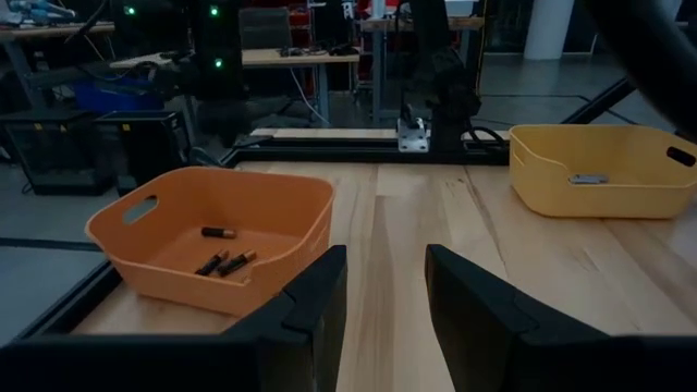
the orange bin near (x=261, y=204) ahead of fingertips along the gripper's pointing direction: 11 in
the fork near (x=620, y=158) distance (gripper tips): not found
